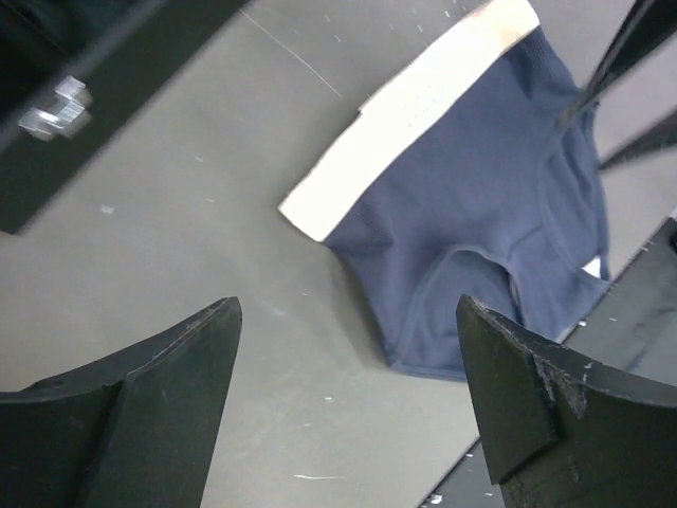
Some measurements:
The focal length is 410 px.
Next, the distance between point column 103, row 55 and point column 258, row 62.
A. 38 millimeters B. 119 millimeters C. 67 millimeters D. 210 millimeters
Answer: B
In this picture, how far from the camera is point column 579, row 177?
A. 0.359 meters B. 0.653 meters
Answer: A
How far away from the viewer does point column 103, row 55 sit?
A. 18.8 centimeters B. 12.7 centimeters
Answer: A
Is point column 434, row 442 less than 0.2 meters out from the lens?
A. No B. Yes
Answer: A
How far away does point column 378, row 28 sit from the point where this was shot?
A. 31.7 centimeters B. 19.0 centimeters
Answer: A
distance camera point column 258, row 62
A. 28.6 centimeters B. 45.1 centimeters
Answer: A
